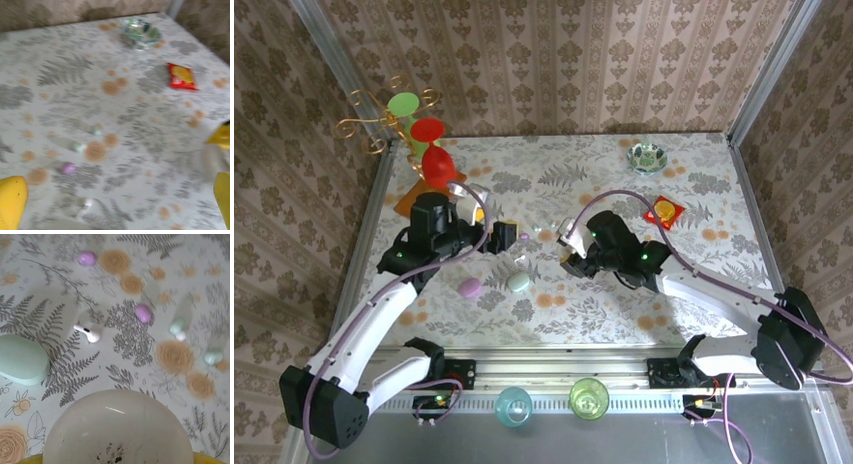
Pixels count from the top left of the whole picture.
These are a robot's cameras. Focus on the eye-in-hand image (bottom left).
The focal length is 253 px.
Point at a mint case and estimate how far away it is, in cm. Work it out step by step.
Location: (18, 358)
Opposite edges: (10, 379), (26, 338)
Span in pixels = √((26 - 10)² + (379 - 338)²) = 44 px
True span ≈ 4.2 cm
Distance from the camera = focal length × true span / span in pixels = 253 × 4.2 / 44 = 24.2 cm
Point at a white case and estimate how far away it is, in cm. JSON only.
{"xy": [118, 457], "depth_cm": 7.4}
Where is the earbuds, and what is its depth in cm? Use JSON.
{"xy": [88, 333], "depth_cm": 26.6}
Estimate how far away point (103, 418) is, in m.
0.079
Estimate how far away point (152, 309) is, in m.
0.301
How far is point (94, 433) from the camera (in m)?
0.077
